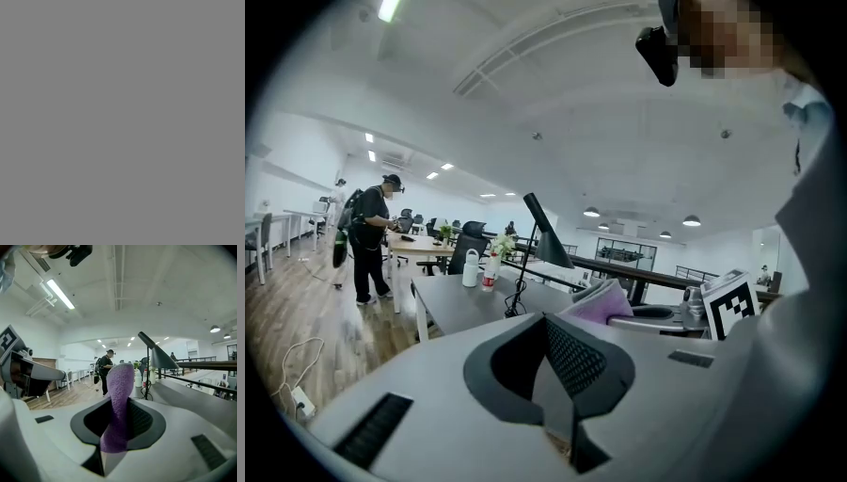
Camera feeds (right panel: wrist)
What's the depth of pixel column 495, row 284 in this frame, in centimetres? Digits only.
87.4
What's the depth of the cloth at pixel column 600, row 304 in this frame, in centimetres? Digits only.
18.3
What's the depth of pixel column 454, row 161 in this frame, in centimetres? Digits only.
200.7
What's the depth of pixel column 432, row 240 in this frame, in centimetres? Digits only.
173.2
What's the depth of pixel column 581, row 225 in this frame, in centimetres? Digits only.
613.2
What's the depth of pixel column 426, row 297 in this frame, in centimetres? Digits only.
49.2
